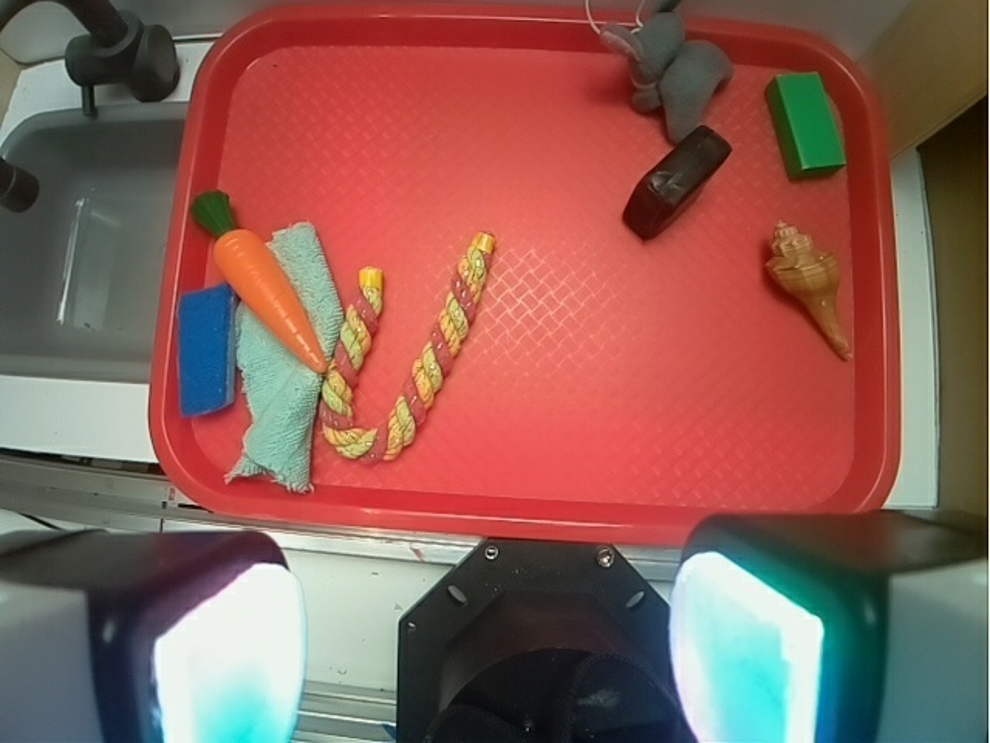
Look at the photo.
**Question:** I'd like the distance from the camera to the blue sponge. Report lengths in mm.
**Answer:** 271 mm

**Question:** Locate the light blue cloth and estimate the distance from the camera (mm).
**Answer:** x=288, y=364, 269 mm

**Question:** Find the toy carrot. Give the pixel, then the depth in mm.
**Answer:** x=262, y=284, 266 mm

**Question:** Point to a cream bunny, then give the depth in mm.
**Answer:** no cream bunny in this image

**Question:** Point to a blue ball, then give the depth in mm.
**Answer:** not in view

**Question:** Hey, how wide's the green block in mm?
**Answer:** 35 mm

